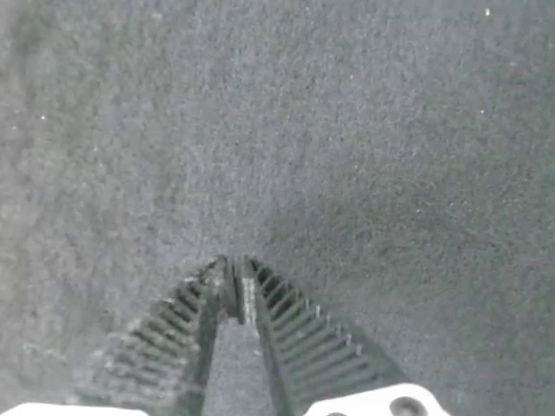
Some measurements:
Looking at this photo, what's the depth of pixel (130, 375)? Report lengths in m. Depth: 0.086 meters.
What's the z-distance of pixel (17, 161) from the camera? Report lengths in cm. Pixel (17, 161) sits about 13.2 centimeters away.
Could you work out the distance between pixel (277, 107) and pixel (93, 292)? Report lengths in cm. approx 8.0 centimeters
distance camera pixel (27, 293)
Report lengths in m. Depth: 0.138 meters.
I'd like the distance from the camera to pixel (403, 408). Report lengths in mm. It's roughly 78 millimeters from the lens.
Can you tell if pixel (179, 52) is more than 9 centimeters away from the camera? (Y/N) Y.
